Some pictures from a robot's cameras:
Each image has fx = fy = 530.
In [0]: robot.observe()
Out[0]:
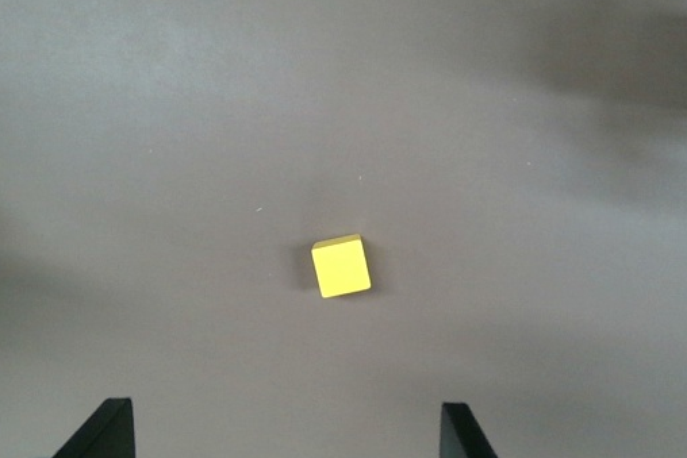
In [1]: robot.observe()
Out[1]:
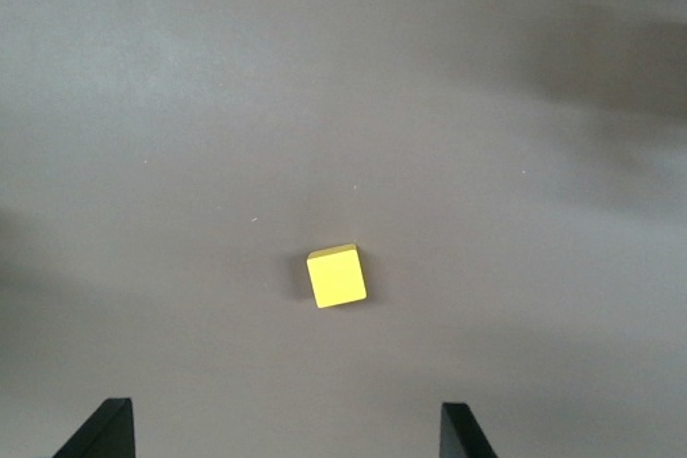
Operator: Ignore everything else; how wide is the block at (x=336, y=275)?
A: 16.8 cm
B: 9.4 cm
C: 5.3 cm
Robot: C: 5.3 cm
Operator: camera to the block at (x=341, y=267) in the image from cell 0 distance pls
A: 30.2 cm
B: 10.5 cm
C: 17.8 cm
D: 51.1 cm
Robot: D: 51.1 cm
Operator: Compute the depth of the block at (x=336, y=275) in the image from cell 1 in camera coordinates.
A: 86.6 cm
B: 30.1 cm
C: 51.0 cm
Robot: C: 51.0 cm
